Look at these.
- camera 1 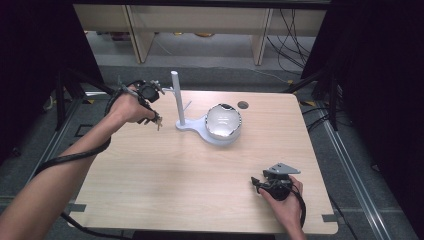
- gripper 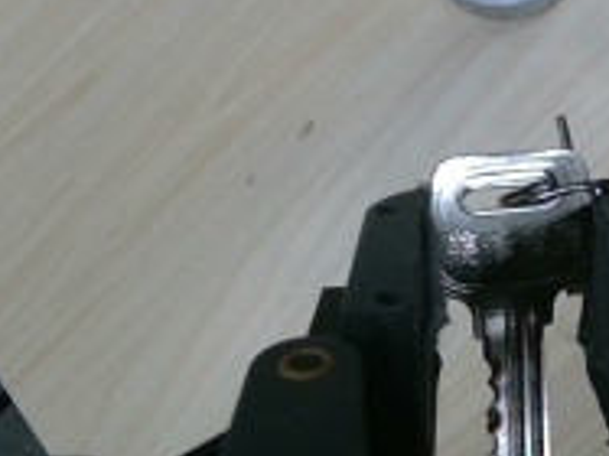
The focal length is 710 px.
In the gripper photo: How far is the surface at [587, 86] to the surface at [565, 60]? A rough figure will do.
14 millimeters.
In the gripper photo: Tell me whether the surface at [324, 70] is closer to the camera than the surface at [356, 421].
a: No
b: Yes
a: No
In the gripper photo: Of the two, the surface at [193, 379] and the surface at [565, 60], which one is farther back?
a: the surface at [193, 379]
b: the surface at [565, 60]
a: the surface at [193, 379]
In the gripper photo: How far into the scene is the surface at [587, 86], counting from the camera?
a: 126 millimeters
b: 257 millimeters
b: 257 millimeters
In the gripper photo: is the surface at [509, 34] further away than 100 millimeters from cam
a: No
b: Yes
b: Yes
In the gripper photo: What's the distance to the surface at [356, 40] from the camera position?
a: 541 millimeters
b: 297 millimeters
b: 297 millimeters
